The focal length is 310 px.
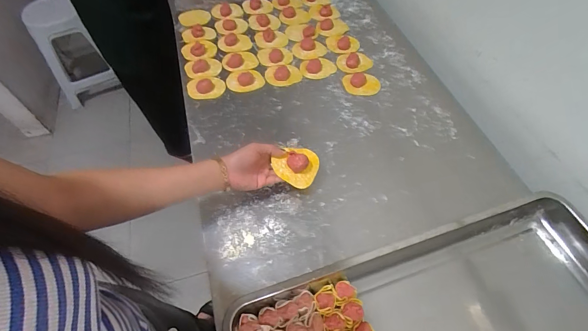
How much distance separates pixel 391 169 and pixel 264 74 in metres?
0.385

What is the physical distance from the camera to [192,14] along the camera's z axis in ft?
3.005

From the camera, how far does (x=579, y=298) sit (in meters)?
0.504

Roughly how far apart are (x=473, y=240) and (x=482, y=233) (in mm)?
20

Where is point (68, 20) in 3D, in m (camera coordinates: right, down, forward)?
(-1.018, -0.655, 1.418)

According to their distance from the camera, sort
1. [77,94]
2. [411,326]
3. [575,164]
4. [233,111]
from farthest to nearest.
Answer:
[77,94] → [233,111] → [575,164] → [411,326]

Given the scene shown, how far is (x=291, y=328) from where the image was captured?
1.426ft

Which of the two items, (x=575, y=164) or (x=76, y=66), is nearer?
(x=575, y=164)

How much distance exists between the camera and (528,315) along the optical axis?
1.642ft

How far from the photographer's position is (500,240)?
533mm

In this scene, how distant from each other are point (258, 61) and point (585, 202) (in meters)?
0.718

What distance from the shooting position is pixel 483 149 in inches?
24.88

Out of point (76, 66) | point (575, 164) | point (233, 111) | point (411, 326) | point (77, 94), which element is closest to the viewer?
point (411, 326)

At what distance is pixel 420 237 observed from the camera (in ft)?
1.603

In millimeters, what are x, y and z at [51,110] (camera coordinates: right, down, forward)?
(-1350, -305, 1746)

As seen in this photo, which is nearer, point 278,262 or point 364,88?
point 278,262

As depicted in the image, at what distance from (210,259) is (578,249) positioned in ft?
2.009

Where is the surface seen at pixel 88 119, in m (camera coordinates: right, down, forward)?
(-1.200, -0.267, 1.833)

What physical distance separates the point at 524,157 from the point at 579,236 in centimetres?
15.7

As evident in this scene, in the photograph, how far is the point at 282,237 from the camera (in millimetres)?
544

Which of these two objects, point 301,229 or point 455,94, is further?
point 455,94

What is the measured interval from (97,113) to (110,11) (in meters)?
0.921

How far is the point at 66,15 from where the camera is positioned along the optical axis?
140.5cm
